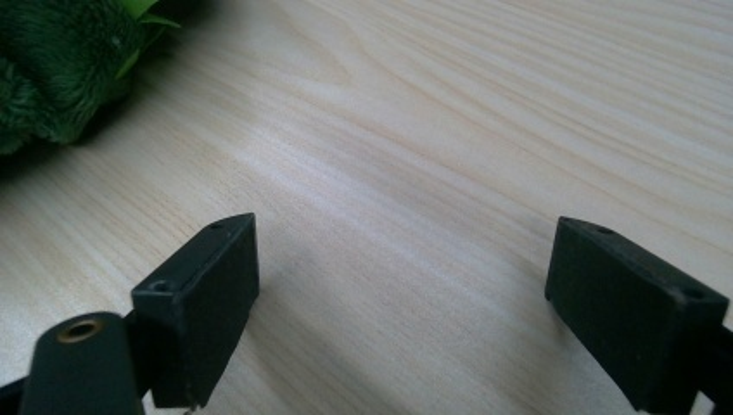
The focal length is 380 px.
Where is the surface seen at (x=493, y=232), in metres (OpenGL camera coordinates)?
(0.038, -0.008, -0.112)

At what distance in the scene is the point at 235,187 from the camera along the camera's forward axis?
12.0 centimetres

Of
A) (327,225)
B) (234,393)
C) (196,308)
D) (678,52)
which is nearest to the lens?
(196,308)

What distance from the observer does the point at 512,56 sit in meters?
0.150

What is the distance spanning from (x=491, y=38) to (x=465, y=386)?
0.133 meters

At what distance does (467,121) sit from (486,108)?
1.0 centimetres

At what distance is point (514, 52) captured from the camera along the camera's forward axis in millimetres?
151

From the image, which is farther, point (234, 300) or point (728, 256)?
point (728, 256)

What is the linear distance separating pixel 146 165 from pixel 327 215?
0.211 feet

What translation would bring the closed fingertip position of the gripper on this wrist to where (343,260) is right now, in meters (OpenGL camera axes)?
(-0.015, -0.009, 0.005)

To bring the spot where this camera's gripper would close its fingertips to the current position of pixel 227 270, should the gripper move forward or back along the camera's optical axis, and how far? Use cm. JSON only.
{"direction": "back", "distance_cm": 3.9}

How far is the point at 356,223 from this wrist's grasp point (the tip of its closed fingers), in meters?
0.012

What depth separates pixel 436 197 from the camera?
118 mm

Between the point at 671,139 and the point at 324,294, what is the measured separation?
129mm

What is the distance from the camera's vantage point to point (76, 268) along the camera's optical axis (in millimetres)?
107

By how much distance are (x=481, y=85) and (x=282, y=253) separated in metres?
0.096

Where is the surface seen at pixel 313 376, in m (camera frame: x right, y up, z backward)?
(-0.013, -0.042, -0.093)

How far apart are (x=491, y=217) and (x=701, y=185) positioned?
0.070 metres

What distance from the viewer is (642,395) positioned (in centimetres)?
6.2

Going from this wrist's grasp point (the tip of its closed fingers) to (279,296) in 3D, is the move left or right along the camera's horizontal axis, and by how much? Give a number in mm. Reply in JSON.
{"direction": "left", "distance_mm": 33}

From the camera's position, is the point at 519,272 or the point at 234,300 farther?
the point at 519,272

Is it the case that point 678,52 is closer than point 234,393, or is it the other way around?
point 234,393

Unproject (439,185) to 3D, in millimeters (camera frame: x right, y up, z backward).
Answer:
(24, 7, -120)

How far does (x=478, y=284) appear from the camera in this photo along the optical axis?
0.104 metres

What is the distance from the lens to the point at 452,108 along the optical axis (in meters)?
0.136

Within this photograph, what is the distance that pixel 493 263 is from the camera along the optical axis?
10.7 cm

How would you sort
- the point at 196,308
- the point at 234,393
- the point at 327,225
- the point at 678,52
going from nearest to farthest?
the point at 196,308 < the point at 234,393 < the point at 327,225 < the point at 678,52
